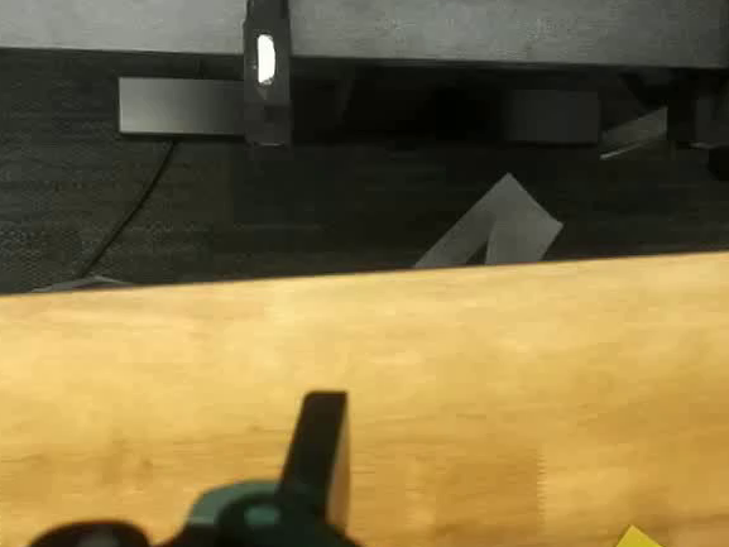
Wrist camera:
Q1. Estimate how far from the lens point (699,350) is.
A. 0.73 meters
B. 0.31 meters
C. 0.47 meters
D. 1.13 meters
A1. C.

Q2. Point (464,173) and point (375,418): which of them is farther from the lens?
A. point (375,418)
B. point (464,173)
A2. B.

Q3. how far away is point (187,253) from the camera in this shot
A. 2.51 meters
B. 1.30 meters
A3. B.

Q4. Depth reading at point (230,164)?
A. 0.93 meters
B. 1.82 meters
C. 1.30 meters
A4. C.

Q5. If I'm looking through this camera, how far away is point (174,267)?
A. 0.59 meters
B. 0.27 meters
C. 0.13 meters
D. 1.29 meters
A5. D.

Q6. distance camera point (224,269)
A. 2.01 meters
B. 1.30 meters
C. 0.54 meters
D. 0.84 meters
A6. B.

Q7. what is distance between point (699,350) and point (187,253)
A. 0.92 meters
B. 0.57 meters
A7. A.

